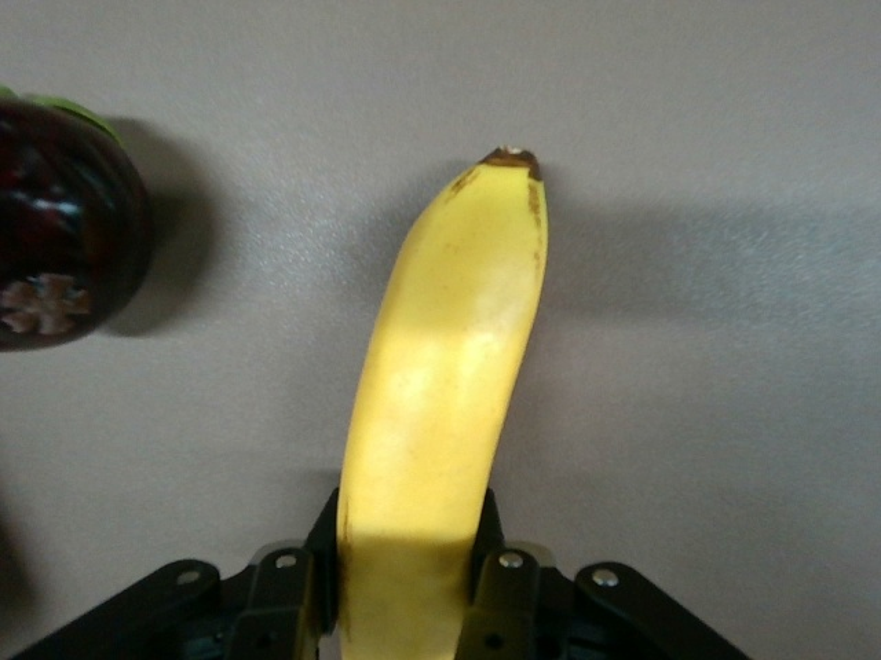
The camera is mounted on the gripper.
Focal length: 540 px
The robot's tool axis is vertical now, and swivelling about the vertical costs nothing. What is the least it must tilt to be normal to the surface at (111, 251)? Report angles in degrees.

74

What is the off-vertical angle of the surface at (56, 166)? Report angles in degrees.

42

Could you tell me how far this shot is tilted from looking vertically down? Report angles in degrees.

9

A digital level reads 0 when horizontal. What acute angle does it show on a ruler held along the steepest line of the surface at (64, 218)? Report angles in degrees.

47

